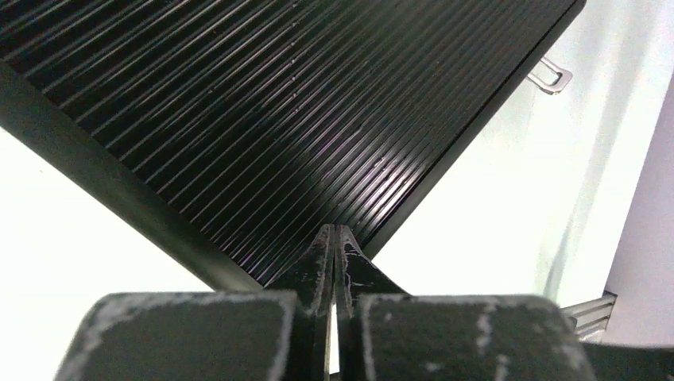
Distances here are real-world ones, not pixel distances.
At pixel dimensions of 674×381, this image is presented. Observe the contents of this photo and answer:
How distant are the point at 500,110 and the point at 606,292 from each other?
0.614m

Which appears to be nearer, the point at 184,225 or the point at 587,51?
the point at 184,225

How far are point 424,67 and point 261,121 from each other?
0.296 feet

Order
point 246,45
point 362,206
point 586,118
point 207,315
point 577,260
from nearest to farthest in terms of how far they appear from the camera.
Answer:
point 207,315
point 246,45
point 362,206
point 586,118
point 577,260

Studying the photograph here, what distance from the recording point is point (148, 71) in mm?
108

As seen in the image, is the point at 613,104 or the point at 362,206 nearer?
the point at 362,206

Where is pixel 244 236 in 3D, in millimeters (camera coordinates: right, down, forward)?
(-36, 17, 129)

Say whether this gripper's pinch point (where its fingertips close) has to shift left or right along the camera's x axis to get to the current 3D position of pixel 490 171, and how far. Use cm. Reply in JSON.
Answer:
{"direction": "right", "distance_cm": 15.0}

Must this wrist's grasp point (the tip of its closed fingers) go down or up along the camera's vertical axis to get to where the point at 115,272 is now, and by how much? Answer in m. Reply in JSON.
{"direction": "down", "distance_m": 0.023}

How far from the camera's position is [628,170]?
22.60 inches

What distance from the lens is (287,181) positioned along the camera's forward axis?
13.6 cm

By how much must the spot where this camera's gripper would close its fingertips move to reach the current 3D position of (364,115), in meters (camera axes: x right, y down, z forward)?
(0.014, -0.052, 0.004)

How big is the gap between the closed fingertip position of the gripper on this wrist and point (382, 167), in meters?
0.038

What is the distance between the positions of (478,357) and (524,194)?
1.329 feet

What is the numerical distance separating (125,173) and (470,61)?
173 mm

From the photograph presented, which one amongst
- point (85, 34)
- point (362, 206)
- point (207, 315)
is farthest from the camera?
point (362, 206)

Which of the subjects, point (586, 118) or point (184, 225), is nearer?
point (184, 225)

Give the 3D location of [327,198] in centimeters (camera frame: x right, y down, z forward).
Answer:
(-0.5, 0.3, 14.6)

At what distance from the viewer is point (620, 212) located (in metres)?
0.602

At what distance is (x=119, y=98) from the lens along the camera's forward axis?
0.343 ft

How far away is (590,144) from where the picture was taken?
1.500ft

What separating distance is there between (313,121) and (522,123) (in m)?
0.290

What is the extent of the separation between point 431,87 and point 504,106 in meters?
0.189

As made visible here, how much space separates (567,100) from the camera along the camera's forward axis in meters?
0.393

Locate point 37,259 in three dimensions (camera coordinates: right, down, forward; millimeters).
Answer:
(-134, 30, 150)

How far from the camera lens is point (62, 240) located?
0.502 ft

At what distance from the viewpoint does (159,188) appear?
112 millimetres
